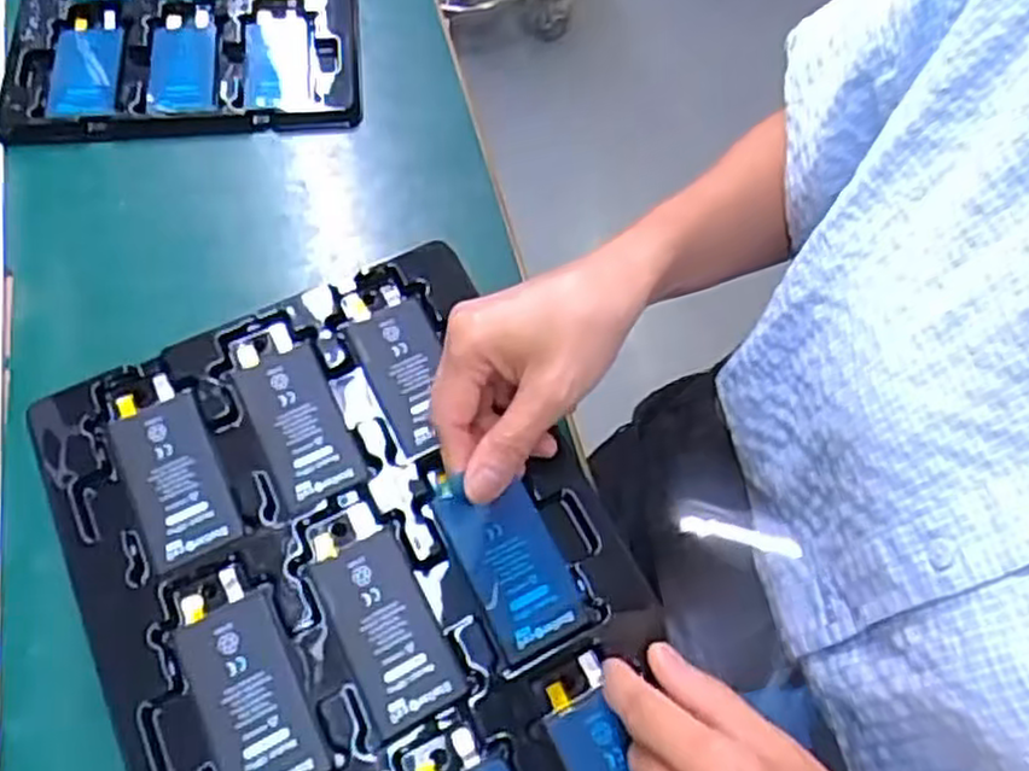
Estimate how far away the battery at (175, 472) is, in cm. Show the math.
Opposite edges: (146, 408), (203, 563)
Real size ≈ 8.0 cm
Size in pixels = √((203 − 146)² + (563 − 408)²) = 165 px
Focal length ≈ 880 px
Depth = focal length × real size ÷ size in pixels = 880 × 8.0 ÷ 165 = 42.7 cm
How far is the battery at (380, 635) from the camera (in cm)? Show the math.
Opposite edges: (346, 546), (429, 717)
Real size ≈ 8.6 cm
Size in pixels = √((429 − 346)² + (717 − 546)²) = 190 px
Depth = focal length × real size ÷ size in pixels = 880 × 8.6 ÷ 190 = 39.8 cm
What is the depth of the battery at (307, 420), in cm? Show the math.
Opposite edges: (262, 357), (325, 500)
Real size ≈ 7.8 cm
Size in pixels = √((325 − 262)² + (500 − 357)²) = 156 px
Depth = focal length × real size ÷ size in pixels = 880 × 7.8 ÷ 156 = 44.0 cm
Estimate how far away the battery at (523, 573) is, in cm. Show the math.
Opposite edges: (450, 480), (537, 655)
Real size ≈ 9.1 cm
Size in pixels = √((537 − 450)² + (655 − 480)²) = 195 px
Depth = focal length × real size ÷ size in pixels = 880 × 9.1 ÷ 195 = 41.1 cm
